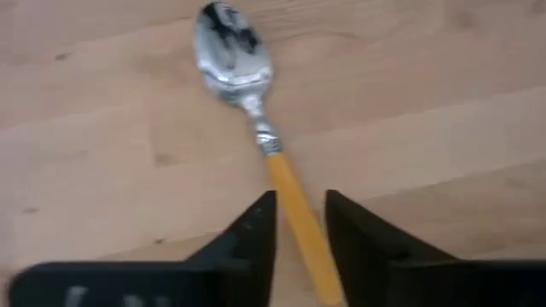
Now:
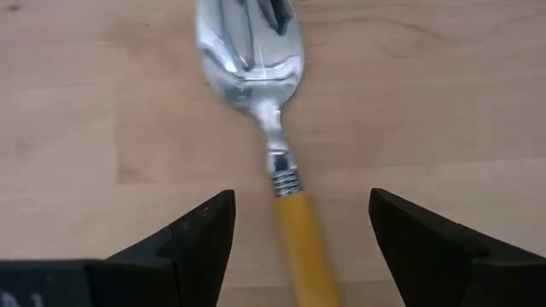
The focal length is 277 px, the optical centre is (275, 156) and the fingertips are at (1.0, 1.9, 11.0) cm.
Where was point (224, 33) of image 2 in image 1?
[216, 56]
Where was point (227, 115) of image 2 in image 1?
[224, 111]
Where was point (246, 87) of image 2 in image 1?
[235, 90]
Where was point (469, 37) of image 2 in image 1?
[382, 35]
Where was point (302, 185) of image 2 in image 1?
[283, 149]
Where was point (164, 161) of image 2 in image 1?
[185, 148]
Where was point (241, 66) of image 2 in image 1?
[229, 77]
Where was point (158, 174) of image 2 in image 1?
[183, 156]
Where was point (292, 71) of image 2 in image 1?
[265, 74]
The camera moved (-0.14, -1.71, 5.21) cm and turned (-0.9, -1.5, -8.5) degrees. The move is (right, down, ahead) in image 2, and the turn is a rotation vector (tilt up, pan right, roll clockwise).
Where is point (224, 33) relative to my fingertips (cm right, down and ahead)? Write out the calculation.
In image 1: (216, 56)
Lens distortion: small
Without the rotation = (216, 56) rotated by (0.9, 1.5, 8.5) degrees = (239, 44)
Parallax in x = 239 - 224 = 15 px
Pixels from centre = 239 - 275 = -36 px
Depth = (focal length * move right - pixels from centre * move ahead) / parallax = (277 * (-0.14) - (-36) * 5.21) / 15 = (-38.78 - (-187.56)) / 15 = 148.78 / 15 = 9.9 cm
Right of the camera = (x - centre x) * depth / focal length = (224 - 275) * 9.9 / 277 = -1.8 cm
Down from the camera = (y - centre y) * depth / focal length = (33 - 156) * 9.9 / 277 = -4.4 cm
Offset = (right, down, depth) - fingertips = (-1.8, -4.4, 9.9) - (1.0, 1.9, 11.0) = (-2.8, -6.3, -1.1) cm
Is that point where the fingertips would close? no
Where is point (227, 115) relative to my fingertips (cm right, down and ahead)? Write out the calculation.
In image 1: (224, 111)
Lens distortion: small
Without the rotation = (224, 111) rotated by (0.9, 1.5, 8.5) degrees = (239, 100)
Parallax in y = 100 - 115 = -15 px
Pixels from centre = 100 - 156 = -56 px
Depth = (focal length * move down - pixels from centre * move ahead) / parallax = (277 * (-1.71) - (-56) * 5.21) / (-15) = (-473.67 - (-291.76)) / (-15) = -181.91 / (-15) = 12.1 cm
Right of the camera = (x - centre x) * depth / focal length = (227 - 275) * 12.1 / 277 = -2.1 cm
Down from the camera = (y - centre y) * depth / focal length = (115 - 156) * 12.1 / 277 = -1.8 cm
Offset = (right, down, depth) - fingertips = (-2.1, -1.8, 12.1) - (1.0, 1.9, 11.0) = (-3.1, -3.7, 1.1) cm
Is that point where the fingertips would close? no
